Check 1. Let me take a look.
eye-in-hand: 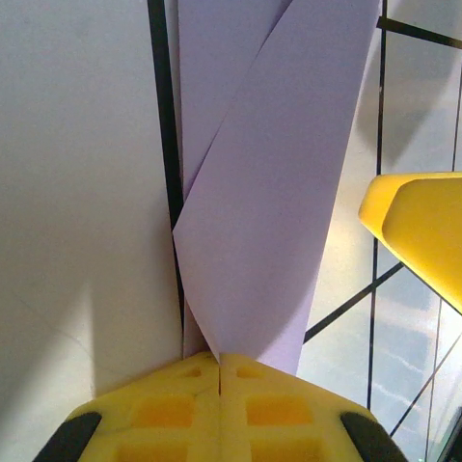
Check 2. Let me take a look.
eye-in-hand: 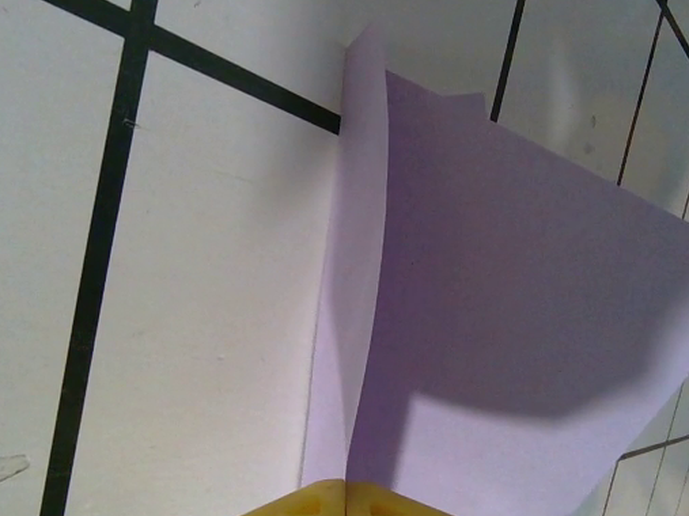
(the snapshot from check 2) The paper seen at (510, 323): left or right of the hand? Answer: Right
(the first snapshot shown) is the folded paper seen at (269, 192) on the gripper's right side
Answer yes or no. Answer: Yes
